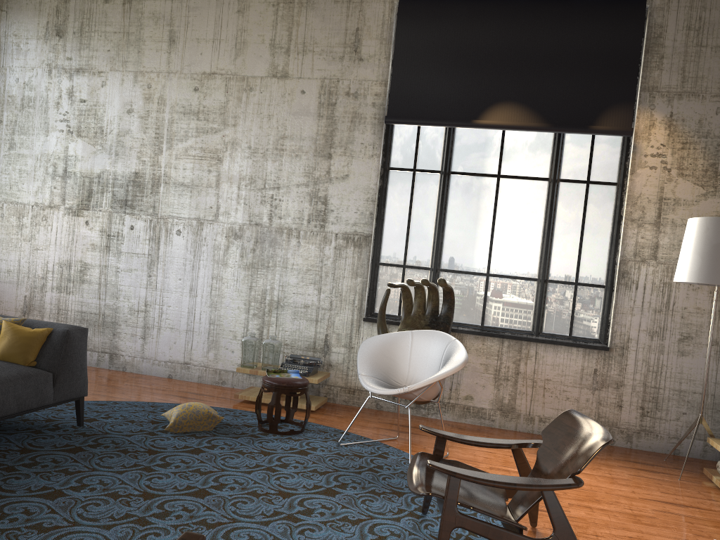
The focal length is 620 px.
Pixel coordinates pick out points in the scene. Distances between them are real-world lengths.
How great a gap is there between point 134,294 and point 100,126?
6.66 ft

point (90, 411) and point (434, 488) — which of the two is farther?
point (90, 411)

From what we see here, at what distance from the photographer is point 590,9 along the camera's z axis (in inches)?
242

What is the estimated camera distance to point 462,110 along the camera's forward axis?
6450mm

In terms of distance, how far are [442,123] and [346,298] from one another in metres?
2.09

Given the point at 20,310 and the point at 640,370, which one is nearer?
the point at 640,370

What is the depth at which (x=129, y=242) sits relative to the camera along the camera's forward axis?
732cm

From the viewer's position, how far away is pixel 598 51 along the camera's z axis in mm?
6159

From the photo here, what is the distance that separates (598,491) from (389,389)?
1770 millimetres

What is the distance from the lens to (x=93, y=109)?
7.40m

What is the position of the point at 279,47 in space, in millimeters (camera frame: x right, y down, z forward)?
(-890, -2682, 6888)

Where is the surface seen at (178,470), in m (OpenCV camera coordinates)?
(-1.25, 1.24, 4.29)

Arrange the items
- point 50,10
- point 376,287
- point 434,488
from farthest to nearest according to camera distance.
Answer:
point 50,10 > point 376,287 > point 434,488

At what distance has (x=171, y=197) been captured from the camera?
720 centimetres

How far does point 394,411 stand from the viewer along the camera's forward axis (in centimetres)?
668

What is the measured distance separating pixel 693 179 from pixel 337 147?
358cm

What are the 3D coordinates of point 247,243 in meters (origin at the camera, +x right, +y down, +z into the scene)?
(-1.27, -0.52, 7.01)

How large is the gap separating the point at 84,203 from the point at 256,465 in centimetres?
449

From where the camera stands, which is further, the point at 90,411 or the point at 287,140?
the point at 287,140

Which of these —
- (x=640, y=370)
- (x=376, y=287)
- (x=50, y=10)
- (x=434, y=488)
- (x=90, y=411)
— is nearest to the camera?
(x=434, y=488)

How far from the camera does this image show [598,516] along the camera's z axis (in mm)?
4237

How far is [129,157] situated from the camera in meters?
7.30

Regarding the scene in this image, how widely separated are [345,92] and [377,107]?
39cm
